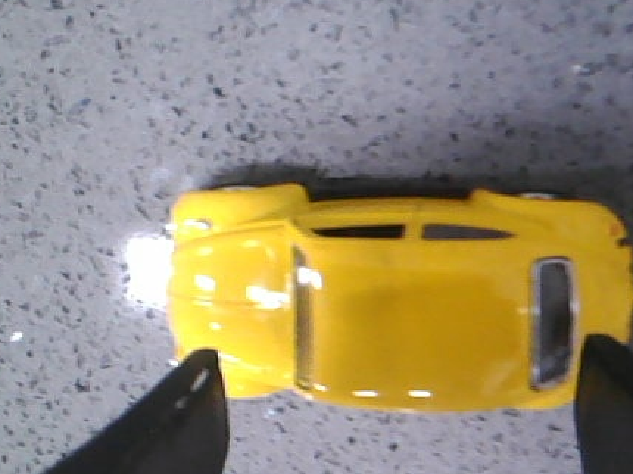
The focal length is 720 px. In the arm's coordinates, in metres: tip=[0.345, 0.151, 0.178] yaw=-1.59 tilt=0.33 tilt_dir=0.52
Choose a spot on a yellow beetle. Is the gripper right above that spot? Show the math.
Yellow beetle: at (387, 303)
Going straight down, the gripper lands at: (437, 351)
Gap right in the image ~ -0.009 m
Gap up in the image ~ 0.009 m
Image right, in the arm's axes = (cos(yaw), sin(yaw)) = (cos(-1.59), sin(-1.59)) = (-0.019, -1.000)
Image up, in the arm's axes = (-sin(yaw), cos(yaw)) = (1.000, -0.019)
Move = gap right * image right + gap up * image up = -0.009 * (-0.019, -1.000) + 0.009 * (1.000, -0.019) = (0.009, 0.009) m
Goal = tip + move = (0.345, 0.151) + (0.009, 0.009) = (0.354, 0.160) m
Length of the move = sqrt(0.009**2 + 0.009**2) = 0.013 m
Lined up (within 0.02 m)? 0.013 < 0.02, so yes
